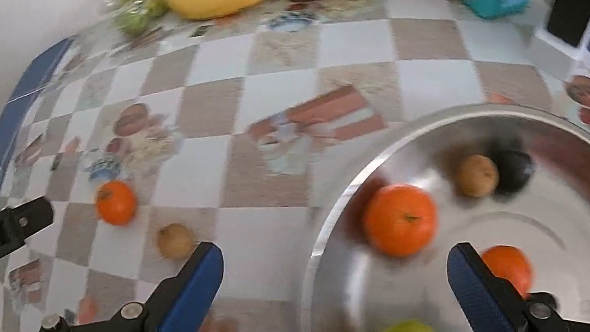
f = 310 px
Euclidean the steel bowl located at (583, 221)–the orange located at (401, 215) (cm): 13.5
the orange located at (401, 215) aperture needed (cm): 3.9
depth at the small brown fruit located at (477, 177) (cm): 17.0
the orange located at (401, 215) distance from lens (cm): 15.5
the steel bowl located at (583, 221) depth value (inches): 6.3
